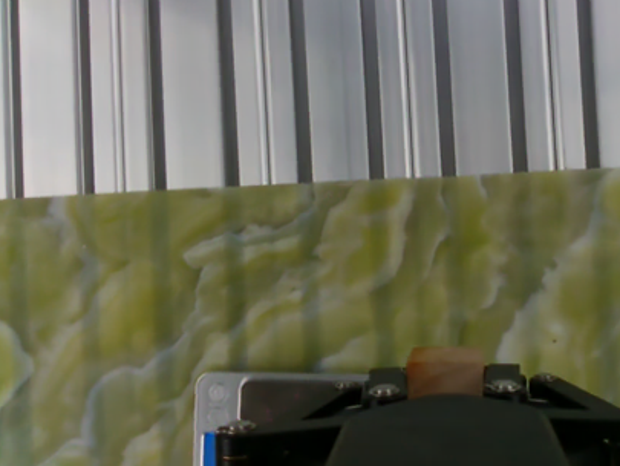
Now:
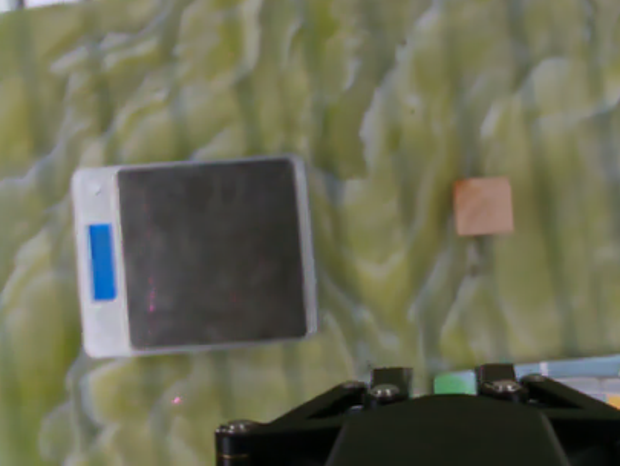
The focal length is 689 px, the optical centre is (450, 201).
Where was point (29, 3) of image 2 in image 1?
[169, 186]
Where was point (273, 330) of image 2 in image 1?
out of view
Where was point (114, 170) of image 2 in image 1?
[242, 379]
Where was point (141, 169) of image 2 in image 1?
[270, 379]
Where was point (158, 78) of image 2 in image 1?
[295, 277]
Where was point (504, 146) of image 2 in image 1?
out of view
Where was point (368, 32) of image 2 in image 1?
[516, 251]
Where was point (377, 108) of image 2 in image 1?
[518, 331]
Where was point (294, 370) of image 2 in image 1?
out of view
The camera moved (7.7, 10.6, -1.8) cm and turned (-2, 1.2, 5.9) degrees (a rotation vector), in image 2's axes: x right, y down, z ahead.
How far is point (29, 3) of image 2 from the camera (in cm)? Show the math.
Same point in image 1: (169, 186)
Lens distortion: small
Corrected for the turn = (169, 186) rotated by (2, -1.2, -5.9) degrees = (151, 192)
Parallax in y = 192 - 3 = 189 px
Pixels from centre = 192 - 201 = -9 px
Depth = (focal length * move down - pixels from centre * move ahead) / parallax = (689 * 10.6 - (-9) * (-1.8)) / 189 = (7303.4 - 16.2) / 189 = 7287.2 / 189 = 38.6 cm
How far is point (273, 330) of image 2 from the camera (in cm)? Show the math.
Same point in image 1: out of view, so can't triangulate
Estimated depth ~ 37.6 cm
